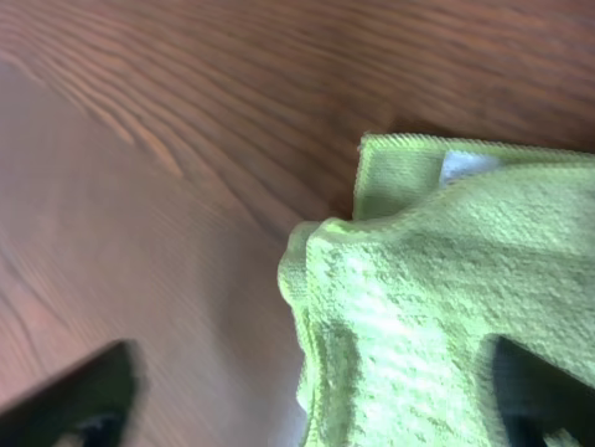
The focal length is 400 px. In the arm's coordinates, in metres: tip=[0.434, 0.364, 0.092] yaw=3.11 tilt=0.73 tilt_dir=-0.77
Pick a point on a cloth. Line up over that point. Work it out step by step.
Cloth: at (543, 253)
Spot straight below the gripper: (391, 327)
Gap right in the picture: about 0.046 m
Gap up in the picture: about 0.026 m
Picture right, in the arm's axes = (cos(yaw), sin(yaw)) = (cos(3.11), sin(3.11)) = (-1.000, 0.032)
Picture up, in the arm's axes = (-sin(yaw), cos(yaw)) = (-0.032, -1.000)
Move = gap right * picture right + gap up * picture up = 0.046 * (-1.000, 0.032) + 0.026 * (-0.032, -1.000) = (-0.047, -0.025) m
New position = tip + move = (0.434, 0.364) + (-0.047, -0.025) = (0.387, 0.339) m
Length of the move = sqrt((-0.047)^2 + (-0.025)^2) = 0.053 m
Already lined up (within 0.02 m)? 0.053 >= 0.02, so no
